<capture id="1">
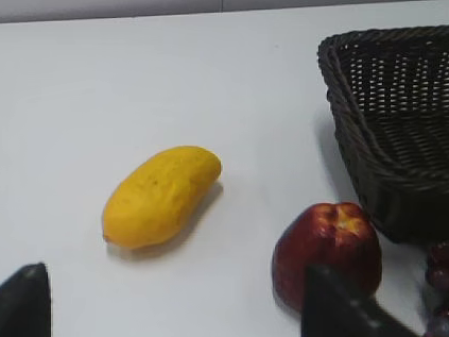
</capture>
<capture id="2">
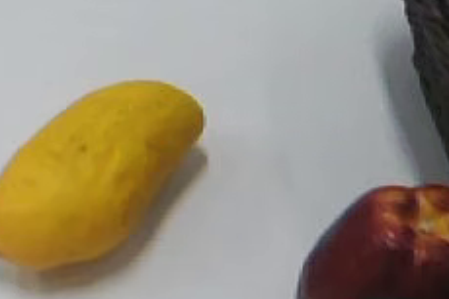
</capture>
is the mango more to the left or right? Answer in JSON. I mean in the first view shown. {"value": "left"}
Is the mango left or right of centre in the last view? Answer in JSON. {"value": "left"}
